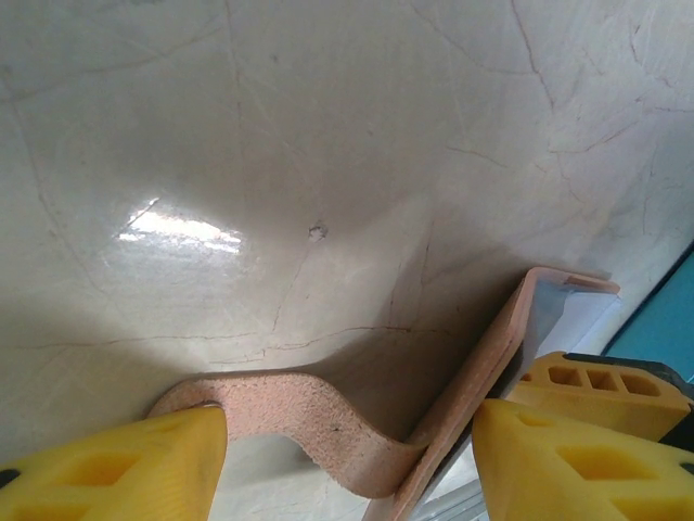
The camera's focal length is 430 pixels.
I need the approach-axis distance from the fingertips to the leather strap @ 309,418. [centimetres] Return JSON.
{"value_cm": 1.3}
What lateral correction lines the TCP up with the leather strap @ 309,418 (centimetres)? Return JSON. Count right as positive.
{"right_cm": -0.9}
